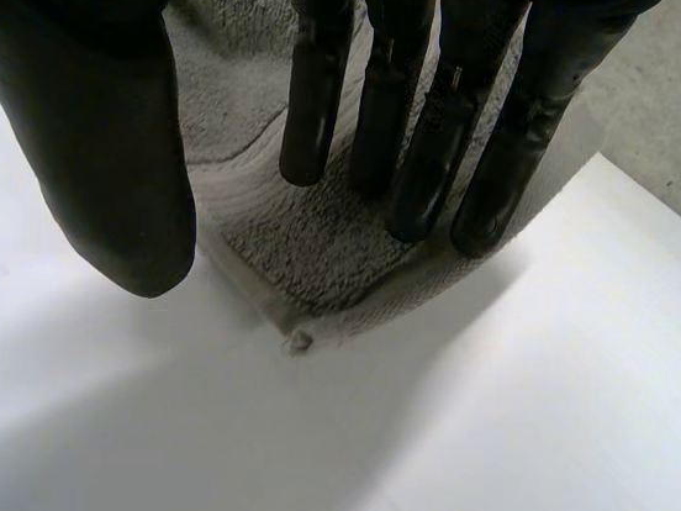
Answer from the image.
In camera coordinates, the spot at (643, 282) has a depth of 37.7 cm.
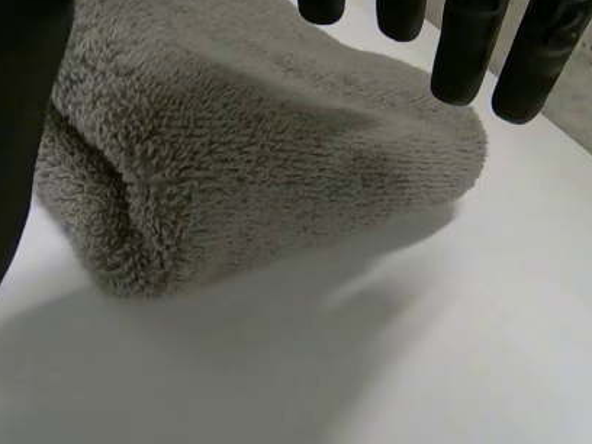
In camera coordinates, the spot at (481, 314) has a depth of 33.0 cm.
